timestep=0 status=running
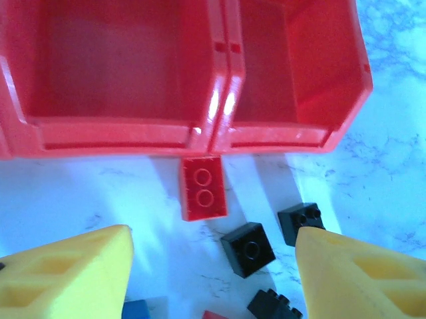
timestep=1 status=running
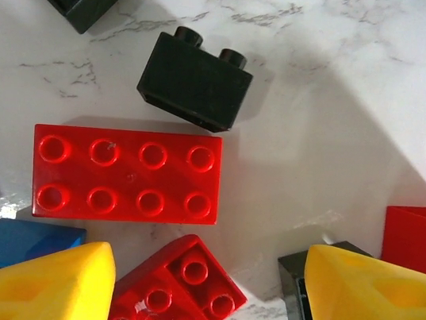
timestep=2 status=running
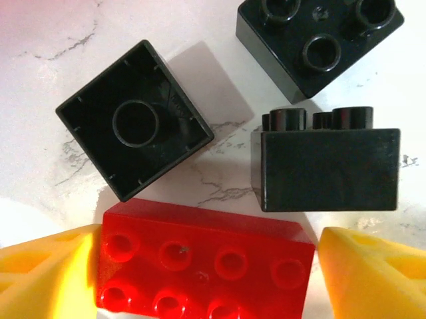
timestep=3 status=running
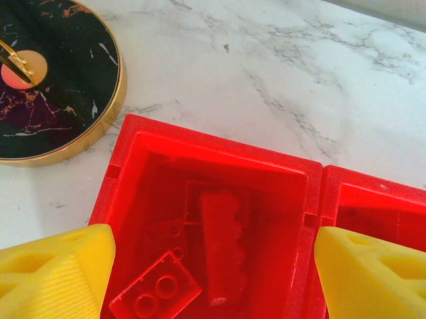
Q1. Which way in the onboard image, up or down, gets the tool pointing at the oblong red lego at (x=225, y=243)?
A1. Down.

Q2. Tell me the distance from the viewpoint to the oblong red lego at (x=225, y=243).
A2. 185 mm.

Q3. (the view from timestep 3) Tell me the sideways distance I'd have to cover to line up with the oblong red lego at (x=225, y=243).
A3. 8 mm right.

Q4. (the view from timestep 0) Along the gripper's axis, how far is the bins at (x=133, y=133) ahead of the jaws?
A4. 86 mm.

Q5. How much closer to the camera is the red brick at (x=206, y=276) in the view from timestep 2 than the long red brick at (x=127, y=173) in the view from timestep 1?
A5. 28 mm.

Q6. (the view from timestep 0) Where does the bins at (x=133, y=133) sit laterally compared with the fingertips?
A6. 53 mm left.

